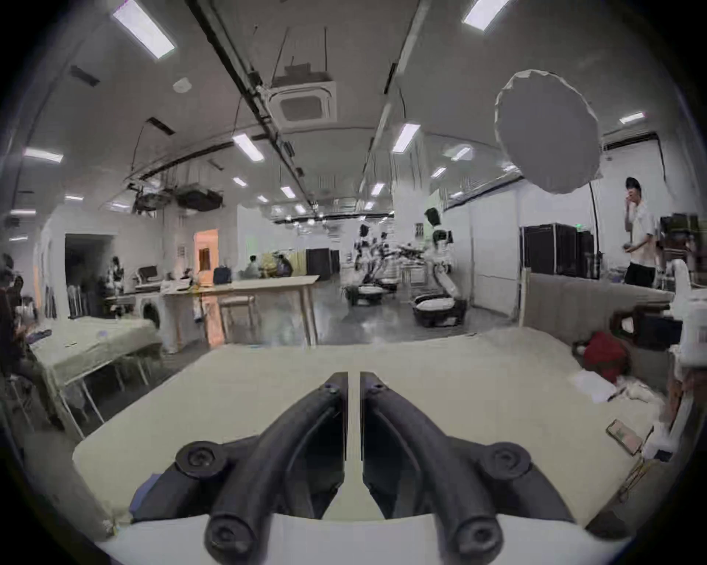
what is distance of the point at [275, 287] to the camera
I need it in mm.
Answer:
The camera is 1803 mm from the point at [275, 287].
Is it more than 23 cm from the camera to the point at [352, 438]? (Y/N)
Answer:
Y
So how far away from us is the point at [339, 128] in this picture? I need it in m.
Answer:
5.30 m from the camera.
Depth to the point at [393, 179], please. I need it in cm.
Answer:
Estimated at 575 cm.
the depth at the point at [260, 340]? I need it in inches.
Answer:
The camera is 97 in from the point at [260, 340].
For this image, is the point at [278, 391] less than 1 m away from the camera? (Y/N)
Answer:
Y
